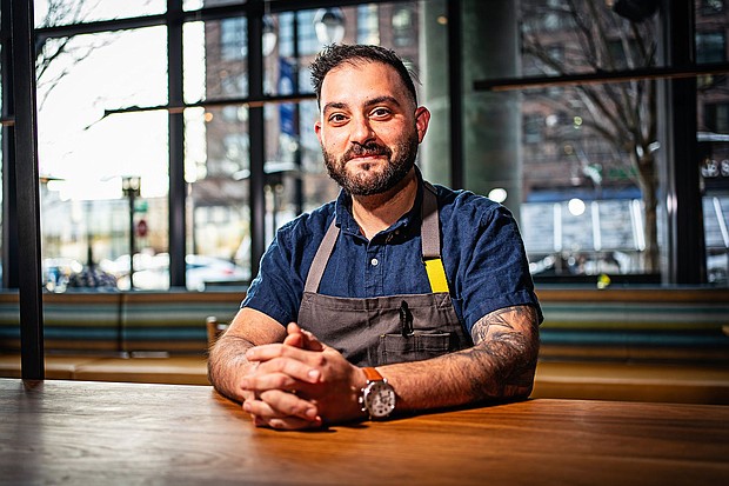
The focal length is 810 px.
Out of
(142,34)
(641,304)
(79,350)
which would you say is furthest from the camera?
(142,34)

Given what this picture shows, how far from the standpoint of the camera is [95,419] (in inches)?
49.7

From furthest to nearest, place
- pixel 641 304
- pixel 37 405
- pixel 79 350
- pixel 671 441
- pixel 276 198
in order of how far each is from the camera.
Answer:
pixel 276 198 → pixel 79 350 → pixel 641 304 → pixel 37 405 → pixel 671 441

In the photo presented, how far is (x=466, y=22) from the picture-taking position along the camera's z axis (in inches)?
228

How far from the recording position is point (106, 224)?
6414 millimetres

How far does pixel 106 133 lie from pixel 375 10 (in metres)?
2.39

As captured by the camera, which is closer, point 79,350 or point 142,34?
point 79,350

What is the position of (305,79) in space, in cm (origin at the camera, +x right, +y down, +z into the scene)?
(-58, -160, 790)

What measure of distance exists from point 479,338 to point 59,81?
17.0 ft

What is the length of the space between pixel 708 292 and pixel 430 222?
2.97 meters

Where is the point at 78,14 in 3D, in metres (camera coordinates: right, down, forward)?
(-2.15, -1.71, 6.07)

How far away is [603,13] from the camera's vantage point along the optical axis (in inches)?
240

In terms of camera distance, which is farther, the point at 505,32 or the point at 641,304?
the point at 505,32

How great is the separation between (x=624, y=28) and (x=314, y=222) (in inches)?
181

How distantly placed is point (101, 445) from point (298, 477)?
33 cm

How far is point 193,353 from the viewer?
5016mm

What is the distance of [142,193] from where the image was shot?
616 cm

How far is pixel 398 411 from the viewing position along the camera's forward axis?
126cm

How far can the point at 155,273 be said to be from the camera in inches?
250

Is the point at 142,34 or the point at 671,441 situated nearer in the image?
the point at 671,441

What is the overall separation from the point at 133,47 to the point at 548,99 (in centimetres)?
320

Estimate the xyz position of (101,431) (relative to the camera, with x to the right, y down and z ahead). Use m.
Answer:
(-0.38, 0.27, 1.17)

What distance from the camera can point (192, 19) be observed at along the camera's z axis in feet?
19.4
